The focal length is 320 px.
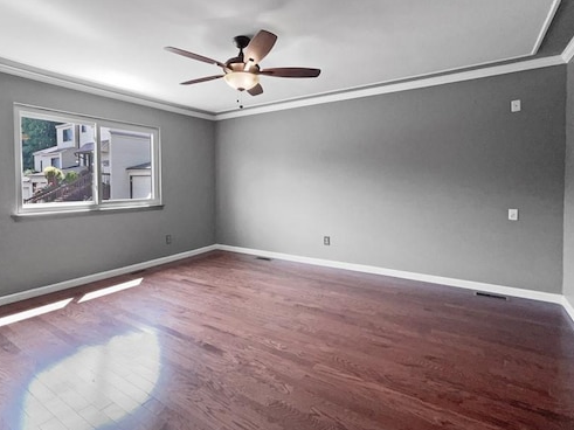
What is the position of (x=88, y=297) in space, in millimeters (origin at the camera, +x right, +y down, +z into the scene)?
(-2192, 908, 3259)

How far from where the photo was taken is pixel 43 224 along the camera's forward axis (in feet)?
10.9

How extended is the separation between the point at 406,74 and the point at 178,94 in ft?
9.39

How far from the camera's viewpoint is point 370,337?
8.66 ft

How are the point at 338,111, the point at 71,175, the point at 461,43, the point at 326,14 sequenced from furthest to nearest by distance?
1. the point at 338,111
2. the point at 71,175
3. the point at 461,43
4. the point at 326,14

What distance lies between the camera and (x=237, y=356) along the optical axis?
7.32 ft

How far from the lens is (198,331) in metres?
2.61

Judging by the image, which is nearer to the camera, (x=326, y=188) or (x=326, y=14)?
(x=326, y=14)

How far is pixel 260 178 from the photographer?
5353mm

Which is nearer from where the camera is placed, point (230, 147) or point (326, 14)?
point (326, 14)

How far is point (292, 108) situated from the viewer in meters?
5.00

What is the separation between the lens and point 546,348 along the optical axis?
2549 mm

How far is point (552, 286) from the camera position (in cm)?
356

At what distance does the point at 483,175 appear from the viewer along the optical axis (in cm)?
383

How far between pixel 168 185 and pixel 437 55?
3.84 m

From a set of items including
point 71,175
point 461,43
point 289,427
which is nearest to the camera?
point 289,427

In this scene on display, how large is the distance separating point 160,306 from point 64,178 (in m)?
2.08

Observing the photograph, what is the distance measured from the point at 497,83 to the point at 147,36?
3597 millimetres

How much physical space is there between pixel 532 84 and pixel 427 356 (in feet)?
9.93

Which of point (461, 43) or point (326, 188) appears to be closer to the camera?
point (461, 43)

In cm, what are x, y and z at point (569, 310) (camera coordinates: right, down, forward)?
(258, 89, 323)

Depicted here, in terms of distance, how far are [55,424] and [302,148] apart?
169 inches

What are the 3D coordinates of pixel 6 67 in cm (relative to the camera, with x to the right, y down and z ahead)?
(-284, -149, 296)
